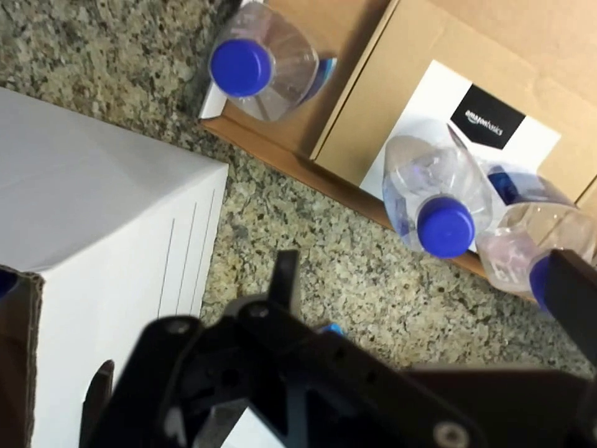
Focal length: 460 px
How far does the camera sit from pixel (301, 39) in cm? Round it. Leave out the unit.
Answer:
29
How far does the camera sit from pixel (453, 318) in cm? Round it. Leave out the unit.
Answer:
49
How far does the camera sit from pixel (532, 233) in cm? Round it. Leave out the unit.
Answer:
27
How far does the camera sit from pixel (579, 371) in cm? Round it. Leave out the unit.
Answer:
48
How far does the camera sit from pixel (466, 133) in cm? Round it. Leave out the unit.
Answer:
39
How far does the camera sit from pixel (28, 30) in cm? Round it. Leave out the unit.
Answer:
46
